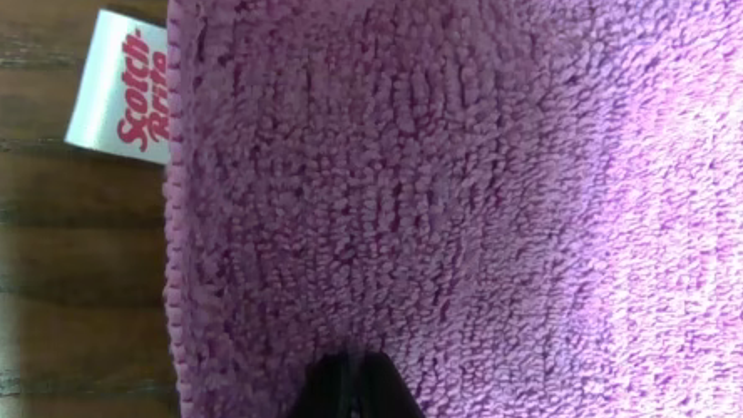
Question: To keep a napkin apart from the white label at <119, 121>, which side of the photo, right or left, should it be placed on?
Answer: right

Question: If the purple cloth at <521, 178> were pushed directly toward the centre of the photo, which way would it move in the image, left or right?
Answer: left

Question: Would tapping the purple cloth at <521, 178> from the left move it closer to the middle of the image?
Answer: no

Question: Would a person facing the camera need to reach to their right to get the white label at <119, 121>?
Answer: yes

